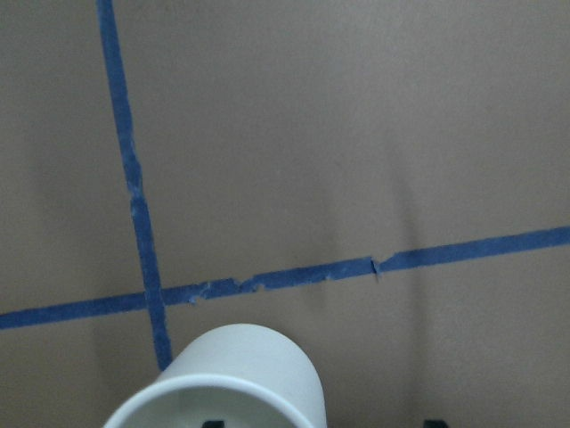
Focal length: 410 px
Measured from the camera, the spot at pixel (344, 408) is 22.9 cm away.
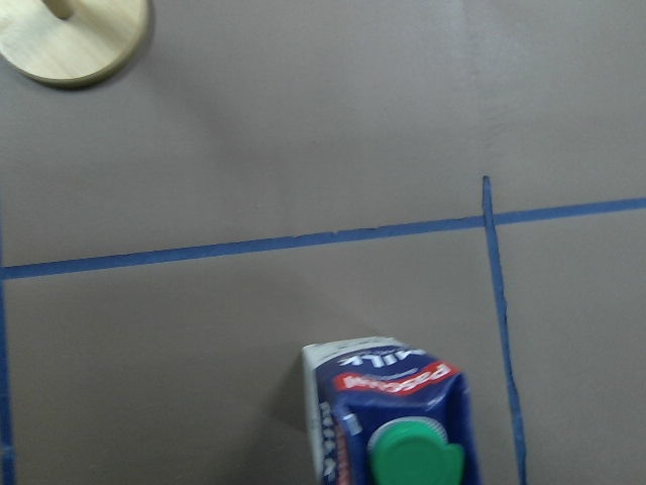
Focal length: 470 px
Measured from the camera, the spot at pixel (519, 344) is 39.2 cm away.
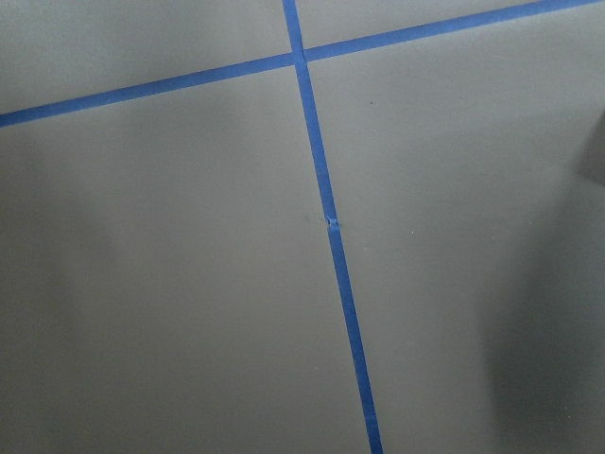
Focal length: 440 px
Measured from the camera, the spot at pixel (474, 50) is 34.5 cm away.
